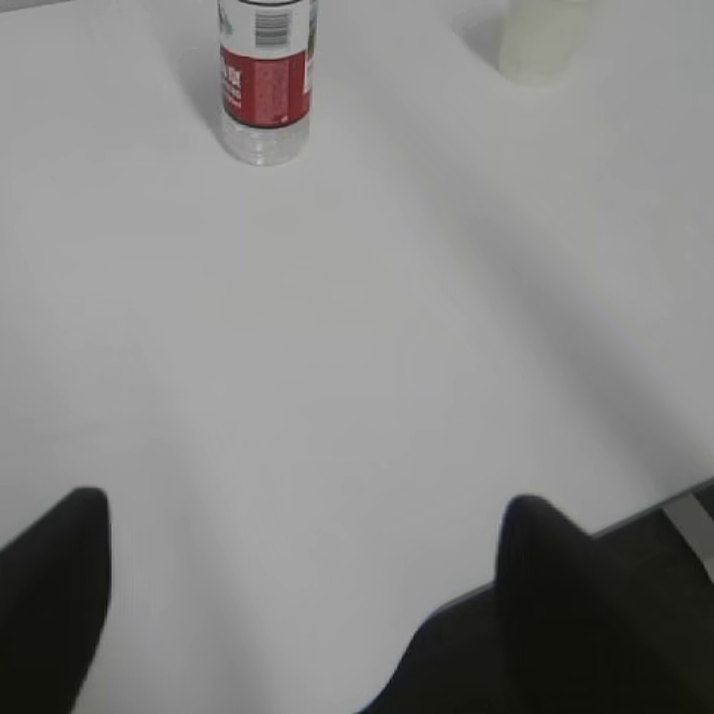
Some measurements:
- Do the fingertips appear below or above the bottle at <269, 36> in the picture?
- The fingertips appear below the bottle at <269, 36> in the picture.
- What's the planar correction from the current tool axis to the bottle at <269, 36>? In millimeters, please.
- Move the gripper 21 mm to the left and 80 mm up.
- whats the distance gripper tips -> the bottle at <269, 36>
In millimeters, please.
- About 379 mm from the bottle at <269, 36>.
